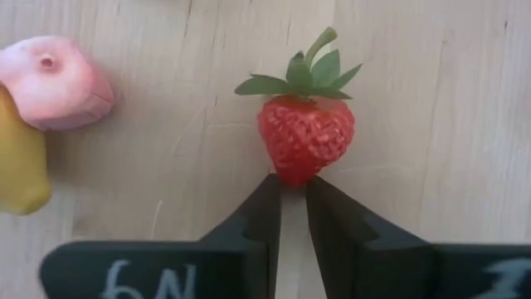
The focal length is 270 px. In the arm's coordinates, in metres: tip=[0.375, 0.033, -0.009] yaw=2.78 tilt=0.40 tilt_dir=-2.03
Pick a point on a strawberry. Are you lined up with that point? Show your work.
Strawberry: at (306, 135)
Where the gripper would land: (290, 193)
Offset right in the image ≈ 0.002 m
Offset up in the image ≈ 0.021 m
Image right, in the arm's axes = (cos(yaw), sin(yaw)) = (cos(2.78), sin(2.78)) = (-0.935, 0.354)
Image up, in the arm's axes = (-sin(yaw), cos(yaw)) = (-0.354, -0.935)
Move = offset right × image right + offset up × image up = 0.002 × (-0.935, 0.354) + 0.021 × (-0.354, -0.935) = (-0.009, -0.019) m
Target = tip + move = (0.375, 0.033) + (-0.009, -0.019) = (0.366, 0.014) m
Length of the move = √((-0.009)² + (-0.019)²) = 0.021 m
Lined up (within 0.02 m)? 0.021 ≥ 0.02, so no
